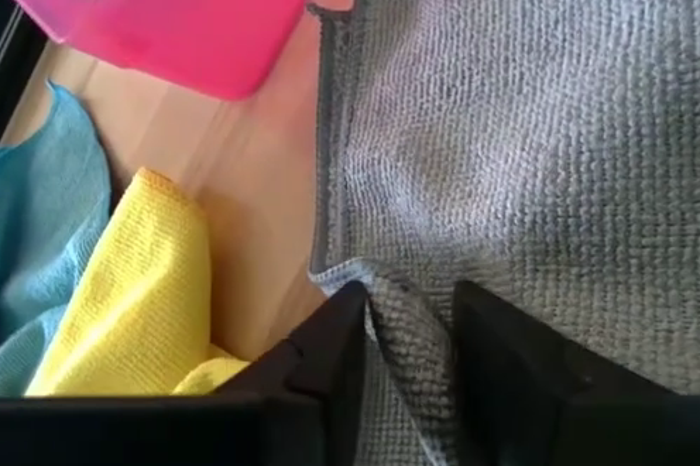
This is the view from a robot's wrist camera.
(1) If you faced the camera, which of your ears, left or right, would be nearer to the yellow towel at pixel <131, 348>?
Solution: Right.
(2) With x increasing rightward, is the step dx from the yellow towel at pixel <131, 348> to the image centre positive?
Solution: Yes.
